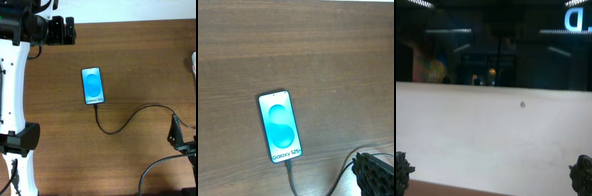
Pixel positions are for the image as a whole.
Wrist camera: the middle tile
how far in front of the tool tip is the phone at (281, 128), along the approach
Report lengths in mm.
approximately 268 mm

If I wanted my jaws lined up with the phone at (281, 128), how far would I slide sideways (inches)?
0.4 in right

